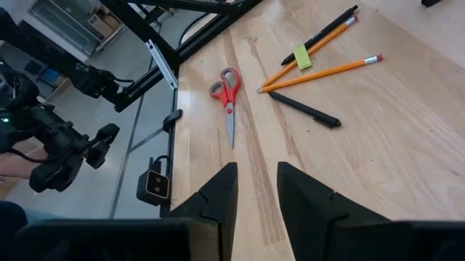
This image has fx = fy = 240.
From the wrist camera, does the black pen located at column 322, row 118 show up left or right of the gripper? Reply in plain English.
With the gripper as reference, the black pen located at column 322, row 118 sits to the right.
How much does the wrist need to advance for the fingertips to be even with the black pen located at column 322, row 118? Reply in plain English.
Along where the gripper points, the separation between its tips and the black pen located at column 322, row 118 is 189 mm.
